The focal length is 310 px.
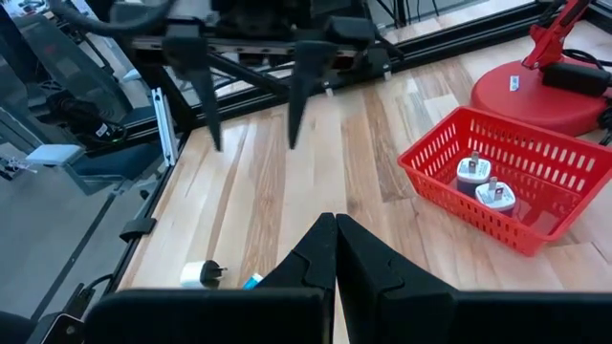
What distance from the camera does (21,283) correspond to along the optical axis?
1835 mm

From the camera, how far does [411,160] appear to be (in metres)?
0.334

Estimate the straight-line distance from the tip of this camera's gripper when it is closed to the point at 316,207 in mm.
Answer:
292

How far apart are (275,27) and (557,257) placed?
30.5 cm

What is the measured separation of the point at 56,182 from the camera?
2610 millimetres

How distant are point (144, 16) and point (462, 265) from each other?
326mm

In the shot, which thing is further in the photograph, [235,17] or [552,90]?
[552,90]

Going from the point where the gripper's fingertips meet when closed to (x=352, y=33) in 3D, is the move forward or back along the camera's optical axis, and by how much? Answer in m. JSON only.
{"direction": "forward", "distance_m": 0.117}

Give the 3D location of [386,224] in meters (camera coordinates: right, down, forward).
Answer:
(0.091, 0.057, 0.349)

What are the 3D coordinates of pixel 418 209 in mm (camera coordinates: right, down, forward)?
(126, 41, 348)

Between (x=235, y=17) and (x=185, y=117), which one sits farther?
(x=185, y=117)

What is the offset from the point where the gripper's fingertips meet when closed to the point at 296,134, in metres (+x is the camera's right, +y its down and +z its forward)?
(-0.018, -0.048, 0.126)

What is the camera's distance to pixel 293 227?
0.388m

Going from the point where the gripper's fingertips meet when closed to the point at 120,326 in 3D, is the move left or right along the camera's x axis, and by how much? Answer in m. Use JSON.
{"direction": "left", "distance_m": 0.033}

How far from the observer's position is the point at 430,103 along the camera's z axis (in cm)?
46.6

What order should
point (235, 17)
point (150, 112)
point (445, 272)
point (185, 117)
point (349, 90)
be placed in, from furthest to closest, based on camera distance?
1. point (150, 112)
2. point (185, 117)
3. point (349, 90)
4. point (445, 272)
5. point (235, 17)

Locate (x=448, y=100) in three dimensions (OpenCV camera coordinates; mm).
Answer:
(212, -108, 458)

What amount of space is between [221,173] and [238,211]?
105mm

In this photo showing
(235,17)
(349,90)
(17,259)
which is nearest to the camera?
(235,17)

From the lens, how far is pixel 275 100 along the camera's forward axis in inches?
23.96

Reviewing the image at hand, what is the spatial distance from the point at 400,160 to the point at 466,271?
4.86 inches

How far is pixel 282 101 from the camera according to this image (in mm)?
608

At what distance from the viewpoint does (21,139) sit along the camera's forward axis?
235.6 cm

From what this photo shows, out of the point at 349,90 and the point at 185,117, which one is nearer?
the point at 349,90

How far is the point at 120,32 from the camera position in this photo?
7.50 inches

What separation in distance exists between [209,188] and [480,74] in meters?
0.462

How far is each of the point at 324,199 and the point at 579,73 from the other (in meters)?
0.322
